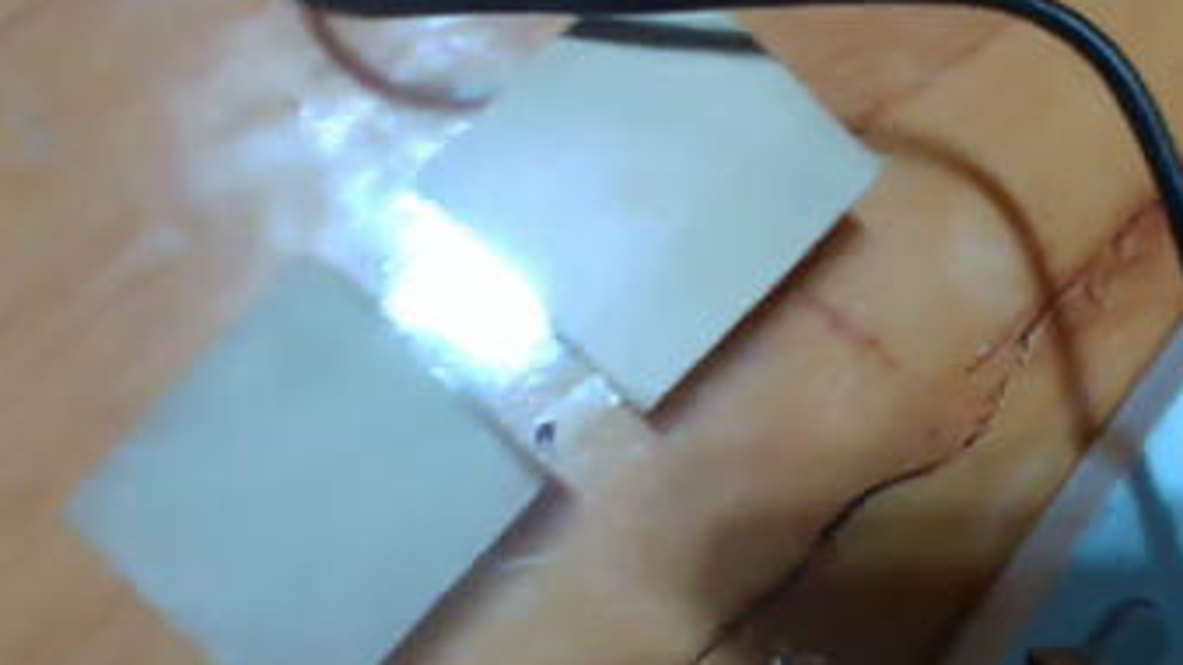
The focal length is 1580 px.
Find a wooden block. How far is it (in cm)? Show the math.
Pixel: (309, 488)
Edge pixels: (183, 627), (422, 367)
Span in the image = sqrt((422 - 183)^2 + (627 - 367)^2) = 353 px
Physical span: about 4.8 cm
Depth = focal length * physical span / span in the image = 1580 * 4.8 / 353 = 21.5 cm
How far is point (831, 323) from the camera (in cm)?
27.7
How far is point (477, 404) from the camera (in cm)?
27.5
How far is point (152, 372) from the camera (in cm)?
27.3
